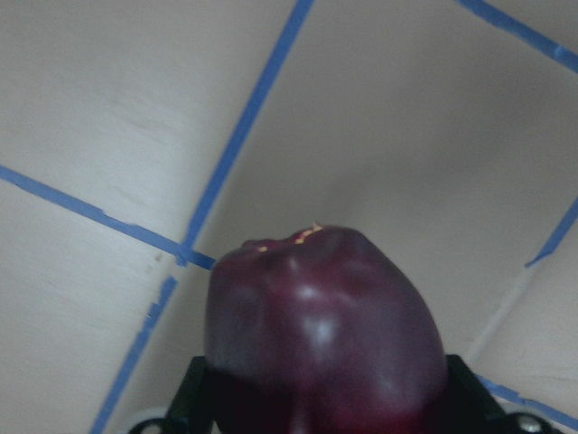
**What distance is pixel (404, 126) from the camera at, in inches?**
11.3 inches

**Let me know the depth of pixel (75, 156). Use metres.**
0.285 metres

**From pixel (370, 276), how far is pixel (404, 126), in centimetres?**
15.4 centimetres

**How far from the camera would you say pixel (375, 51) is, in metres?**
0.275 metres

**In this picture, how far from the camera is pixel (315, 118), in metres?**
0.284 metres

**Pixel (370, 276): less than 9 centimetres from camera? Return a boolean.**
False

